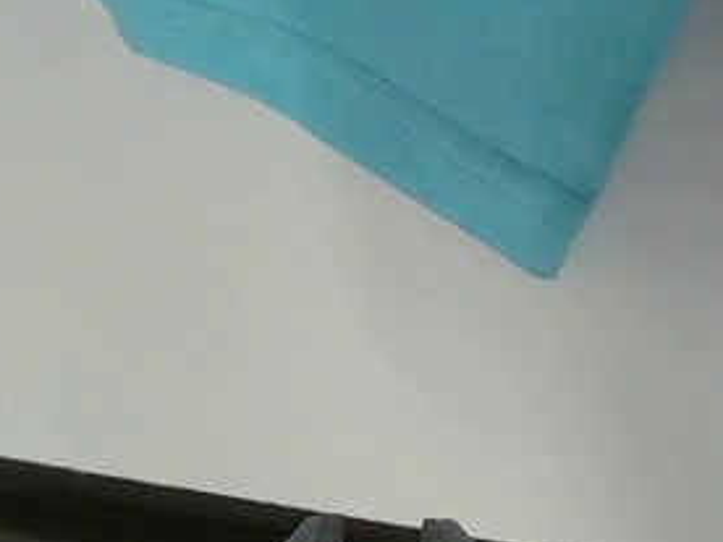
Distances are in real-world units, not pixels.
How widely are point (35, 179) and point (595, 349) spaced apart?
0.151 meters

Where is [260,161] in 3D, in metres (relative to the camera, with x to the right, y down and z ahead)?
(-0.022, -0.024, 0.234)

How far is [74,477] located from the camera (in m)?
0.339

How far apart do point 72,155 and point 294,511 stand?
116mm

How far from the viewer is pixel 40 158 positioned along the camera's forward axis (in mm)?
267

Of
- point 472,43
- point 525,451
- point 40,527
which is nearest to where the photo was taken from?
point 472,43

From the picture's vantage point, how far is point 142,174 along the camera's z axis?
25.3 cm

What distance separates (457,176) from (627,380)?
0.190 feet

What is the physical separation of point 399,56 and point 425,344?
7.1cm

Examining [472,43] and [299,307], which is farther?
[299,307]

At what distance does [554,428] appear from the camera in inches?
9.20

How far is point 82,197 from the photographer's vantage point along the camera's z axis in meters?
0.268

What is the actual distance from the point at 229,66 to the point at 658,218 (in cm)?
9.1

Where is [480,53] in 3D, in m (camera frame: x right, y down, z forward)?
(0.021, -0.038, 0.189)

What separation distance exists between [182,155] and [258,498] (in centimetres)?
10.9

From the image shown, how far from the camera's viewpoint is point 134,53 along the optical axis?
236mm

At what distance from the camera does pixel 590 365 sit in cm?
22.0

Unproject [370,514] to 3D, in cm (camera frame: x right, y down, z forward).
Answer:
(0.3, 6.8, 28.0)

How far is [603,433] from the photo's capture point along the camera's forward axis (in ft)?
0.748

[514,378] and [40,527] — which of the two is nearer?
[514,378]

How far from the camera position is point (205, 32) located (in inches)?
8.35

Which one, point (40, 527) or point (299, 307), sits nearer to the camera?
point (299, 307)

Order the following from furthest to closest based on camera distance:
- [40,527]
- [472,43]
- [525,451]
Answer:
[40,527]
[525,451]
[472,43]
